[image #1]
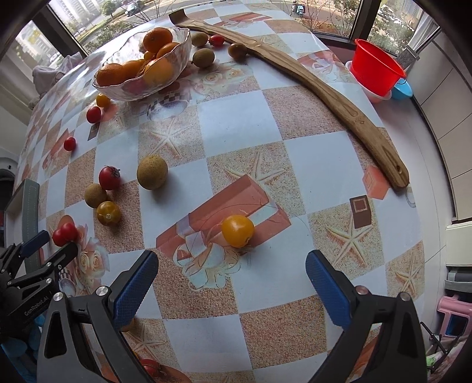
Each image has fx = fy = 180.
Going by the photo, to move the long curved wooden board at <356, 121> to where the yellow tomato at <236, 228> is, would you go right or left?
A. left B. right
A

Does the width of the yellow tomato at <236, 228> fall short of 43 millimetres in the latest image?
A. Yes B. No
A

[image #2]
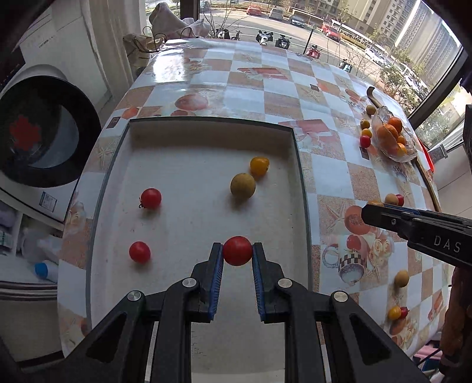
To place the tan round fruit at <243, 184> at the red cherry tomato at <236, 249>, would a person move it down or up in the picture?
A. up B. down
B

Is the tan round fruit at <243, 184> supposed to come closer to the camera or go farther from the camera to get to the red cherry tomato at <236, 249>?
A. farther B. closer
B

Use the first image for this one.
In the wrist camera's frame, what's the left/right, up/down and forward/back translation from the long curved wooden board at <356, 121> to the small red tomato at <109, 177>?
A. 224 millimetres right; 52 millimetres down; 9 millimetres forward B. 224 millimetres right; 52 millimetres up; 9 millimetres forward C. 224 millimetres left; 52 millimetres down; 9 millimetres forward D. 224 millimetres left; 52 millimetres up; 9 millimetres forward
C

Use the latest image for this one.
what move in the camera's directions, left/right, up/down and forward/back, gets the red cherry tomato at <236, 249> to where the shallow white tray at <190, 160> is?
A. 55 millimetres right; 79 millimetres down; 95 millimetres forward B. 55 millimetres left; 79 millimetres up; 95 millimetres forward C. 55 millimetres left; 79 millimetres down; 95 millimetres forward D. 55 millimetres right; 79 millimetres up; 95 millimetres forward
B

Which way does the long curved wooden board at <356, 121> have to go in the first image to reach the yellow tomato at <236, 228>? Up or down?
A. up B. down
B

